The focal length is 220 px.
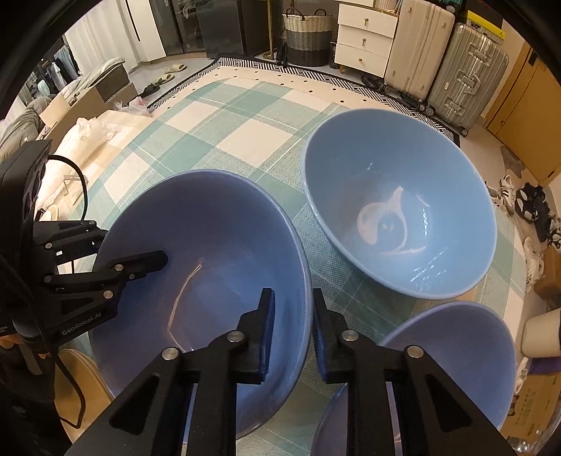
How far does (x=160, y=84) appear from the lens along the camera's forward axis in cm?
114.8

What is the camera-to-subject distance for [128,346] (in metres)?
0.119

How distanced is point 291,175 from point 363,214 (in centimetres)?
8.5

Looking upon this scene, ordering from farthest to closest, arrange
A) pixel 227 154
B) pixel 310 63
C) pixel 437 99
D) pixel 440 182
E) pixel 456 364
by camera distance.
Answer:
pixel 310 63 > pixel 437 99 > pixel 227 154 > pixel 440 182 > pixel 456 364

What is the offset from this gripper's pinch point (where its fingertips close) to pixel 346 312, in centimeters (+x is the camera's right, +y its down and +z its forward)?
(4.4, 2.0, 3.6)

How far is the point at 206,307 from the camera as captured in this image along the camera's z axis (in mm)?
167

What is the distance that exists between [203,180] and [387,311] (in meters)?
0.176

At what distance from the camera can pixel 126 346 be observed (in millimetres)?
116

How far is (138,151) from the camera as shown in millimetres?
261

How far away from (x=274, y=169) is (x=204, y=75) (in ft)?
5.133

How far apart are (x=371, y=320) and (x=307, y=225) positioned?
0.101m

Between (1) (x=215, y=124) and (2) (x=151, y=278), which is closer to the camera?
(2) (x=151, y=278)

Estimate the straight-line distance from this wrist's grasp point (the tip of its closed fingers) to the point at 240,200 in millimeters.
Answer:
72

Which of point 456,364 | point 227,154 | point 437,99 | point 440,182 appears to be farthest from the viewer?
point 437,99

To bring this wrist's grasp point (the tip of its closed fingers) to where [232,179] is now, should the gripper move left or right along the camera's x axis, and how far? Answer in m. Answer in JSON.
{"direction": "left", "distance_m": 0.037}

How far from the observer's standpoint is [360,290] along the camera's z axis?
0.171 metres

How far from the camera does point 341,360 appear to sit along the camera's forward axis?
6.6 cm

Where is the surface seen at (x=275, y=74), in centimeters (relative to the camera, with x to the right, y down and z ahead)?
(-9.9, -104.9, 104.2)

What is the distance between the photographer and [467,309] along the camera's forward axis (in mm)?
89

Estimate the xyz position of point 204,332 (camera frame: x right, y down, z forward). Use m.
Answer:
(-0.073, 0.076, 0.160)

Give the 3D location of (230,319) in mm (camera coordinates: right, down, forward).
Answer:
(-49, 63, 162)

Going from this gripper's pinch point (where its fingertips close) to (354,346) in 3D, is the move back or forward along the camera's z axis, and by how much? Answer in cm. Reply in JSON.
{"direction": "back", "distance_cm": 6.2}

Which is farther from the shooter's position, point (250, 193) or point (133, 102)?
point (133, 102)

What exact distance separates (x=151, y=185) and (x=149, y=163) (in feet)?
0.160

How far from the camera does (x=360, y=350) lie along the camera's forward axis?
0.214ft

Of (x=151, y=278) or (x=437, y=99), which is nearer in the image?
(x=151, y=278)

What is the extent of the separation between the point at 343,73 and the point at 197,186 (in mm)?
1473
